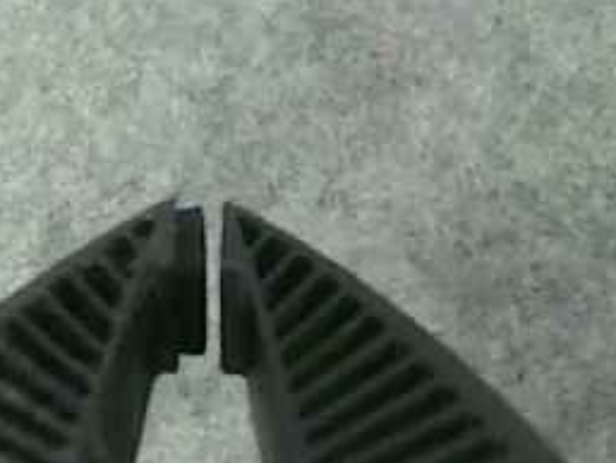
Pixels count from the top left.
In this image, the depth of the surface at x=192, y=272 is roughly 126 mm.
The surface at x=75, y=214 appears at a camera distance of 163 mm.
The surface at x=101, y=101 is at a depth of 164 mm.
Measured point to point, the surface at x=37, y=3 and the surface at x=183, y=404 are 65 mm apart.
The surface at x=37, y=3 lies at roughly 166 mm from the camera.
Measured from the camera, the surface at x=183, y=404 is 159 mm away.
